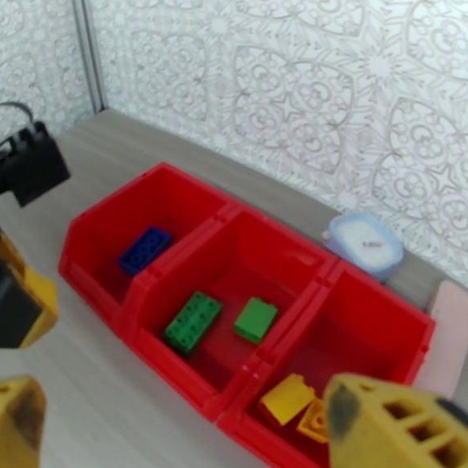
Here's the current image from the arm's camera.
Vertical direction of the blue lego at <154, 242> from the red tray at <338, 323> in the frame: up
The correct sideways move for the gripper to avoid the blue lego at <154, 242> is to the right.
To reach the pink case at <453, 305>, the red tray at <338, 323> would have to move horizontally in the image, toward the right.
